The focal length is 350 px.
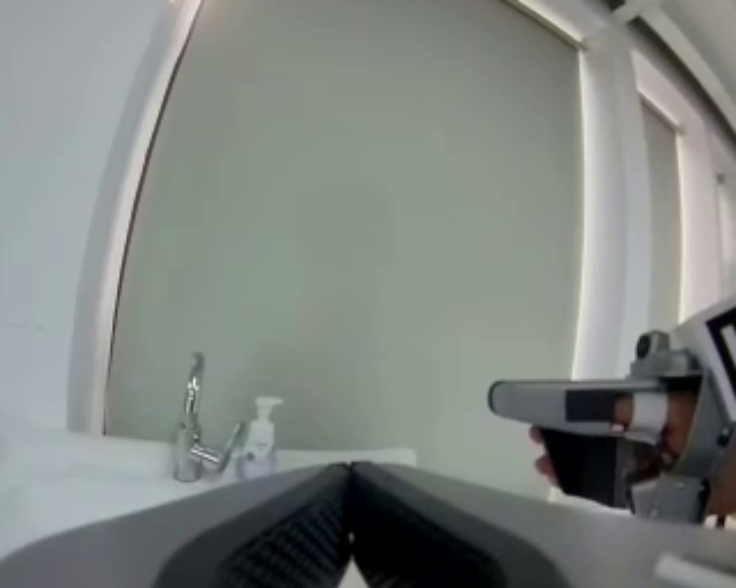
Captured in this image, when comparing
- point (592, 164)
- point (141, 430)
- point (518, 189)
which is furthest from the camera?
point (592, 164)

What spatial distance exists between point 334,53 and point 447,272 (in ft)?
2.425

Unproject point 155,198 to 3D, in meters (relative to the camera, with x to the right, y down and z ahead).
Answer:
(-0.509, -0.235, 0.735)

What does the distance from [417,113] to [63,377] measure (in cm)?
114.3

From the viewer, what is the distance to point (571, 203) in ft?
4.175

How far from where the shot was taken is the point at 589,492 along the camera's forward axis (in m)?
0.209

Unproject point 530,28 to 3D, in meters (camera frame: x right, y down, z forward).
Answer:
(0.731, -1.168, 1.260)

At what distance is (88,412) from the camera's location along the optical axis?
61.7 cm

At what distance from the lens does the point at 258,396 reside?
80.6cm

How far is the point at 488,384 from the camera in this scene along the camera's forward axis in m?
1.079

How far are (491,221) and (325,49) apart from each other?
0.742 metres

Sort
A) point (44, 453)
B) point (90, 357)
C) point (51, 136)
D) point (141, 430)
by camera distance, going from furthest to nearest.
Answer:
point (141, 430) > point (90, 357) > point (51, 136) > point (44, 453)

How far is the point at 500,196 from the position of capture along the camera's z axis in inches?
44.08

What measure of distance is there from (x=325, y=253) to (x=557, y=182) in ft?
3.213

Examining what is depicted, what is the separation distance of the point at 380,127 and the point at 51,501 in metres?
1.165

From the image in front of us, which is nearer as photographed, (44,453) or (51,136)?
(44,453)

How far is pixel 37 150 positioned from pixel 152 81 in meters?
0.330

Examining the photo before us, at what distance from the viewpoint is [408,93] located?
100.1 cm

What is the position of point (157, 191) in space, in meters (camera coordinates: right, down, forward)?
(-0.505, -0.253, 0.737)

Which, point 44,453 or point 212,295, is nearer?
point 44,453

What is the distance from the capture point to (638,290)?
1.176 meters

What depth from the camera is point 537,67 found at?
4.099 ft
